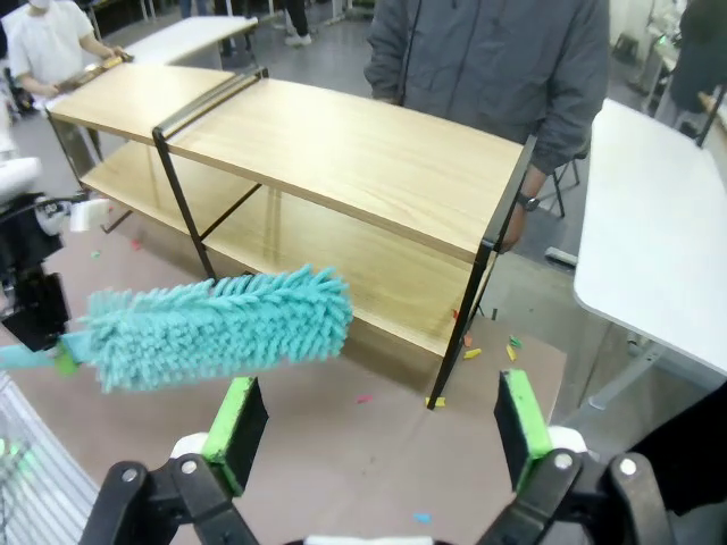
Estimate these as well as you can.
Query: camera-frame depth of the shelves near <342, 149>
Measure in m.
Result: 0.434 metres
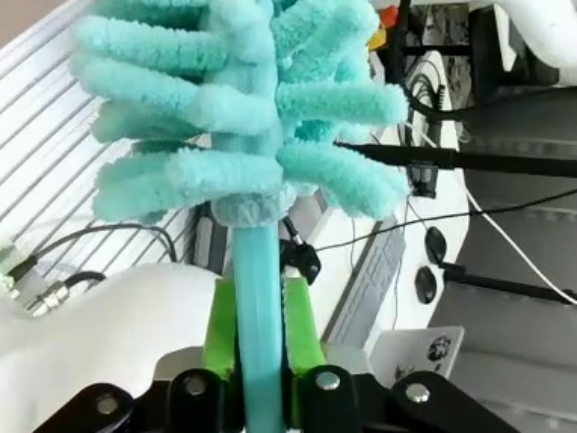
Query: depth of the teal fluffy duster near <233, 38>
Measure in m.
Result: 0.091 metres
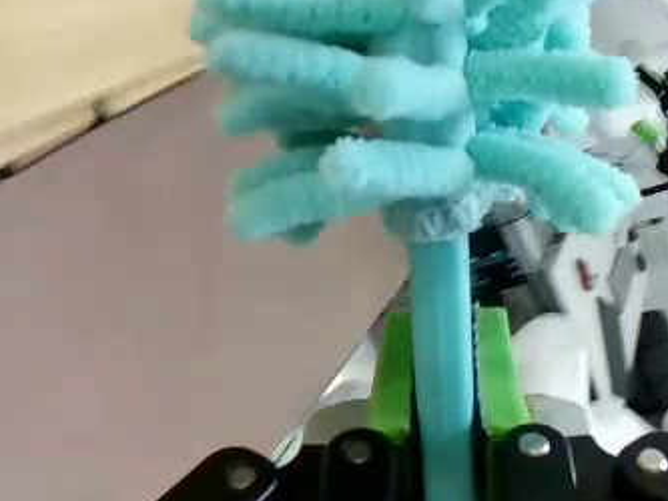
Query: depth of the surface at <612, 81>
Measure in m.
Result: 0.096 metres
